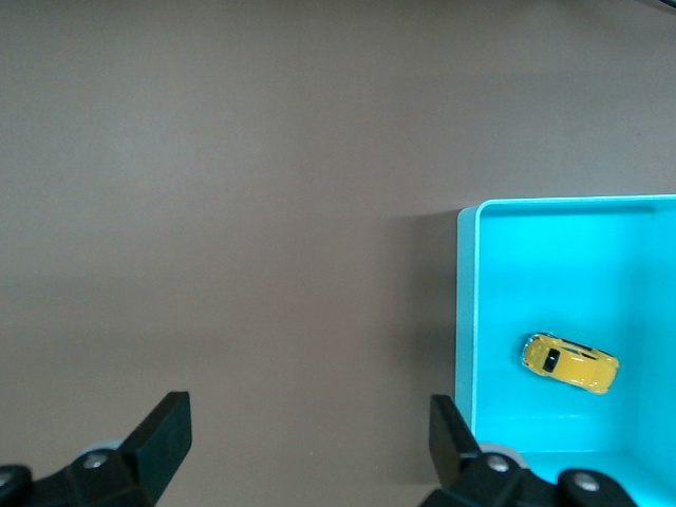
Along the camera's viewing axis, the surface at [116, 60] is 449 mm out.
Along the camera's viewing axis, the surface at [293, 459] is 504 mm out.
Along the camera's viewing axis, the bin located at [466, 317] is 403 mm out.
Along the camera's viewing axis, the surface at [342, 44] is 441 mm out.
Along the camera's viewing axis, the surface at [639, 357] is 473 mm out.
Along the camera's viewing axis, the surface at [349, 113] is 450 mm out.
